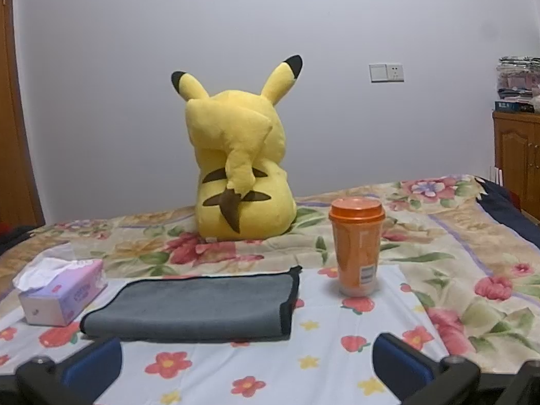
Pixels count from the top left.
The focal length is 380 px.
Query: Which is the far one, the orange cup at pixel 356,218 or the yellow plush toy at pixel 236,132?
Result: The yellow plush toy
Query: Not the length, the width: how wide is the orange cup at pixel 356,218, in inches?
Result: 2.5in
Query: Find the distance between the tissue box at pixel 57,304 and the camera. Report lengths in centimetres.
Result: 53.2cm
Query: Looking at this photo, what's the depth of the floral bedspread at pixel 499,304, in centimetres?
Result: 48.4cm
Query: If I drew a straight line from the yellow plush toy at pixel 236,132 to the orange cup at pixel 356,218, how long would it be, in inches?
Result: 15.7in
